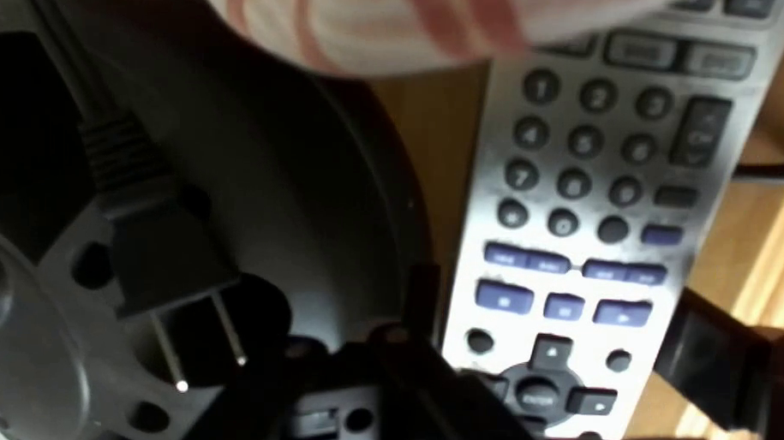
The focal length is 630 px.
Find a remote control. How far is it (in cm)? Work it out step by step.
Position in the image: (622, 110)
Opposite edges: (485, 94), (722, 193)
Apparent span = √((722 − 485)² + (193 − 94)²) = 257 px
Physical span ≈ 4.9 cm
Distance = focal length × physical span / apparent span = 630 × 4.9 / 257 = 12.0 cm
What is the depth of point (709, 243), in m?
0.166
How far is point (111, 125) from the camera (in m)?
0.143
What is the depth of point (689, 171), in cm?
11.8
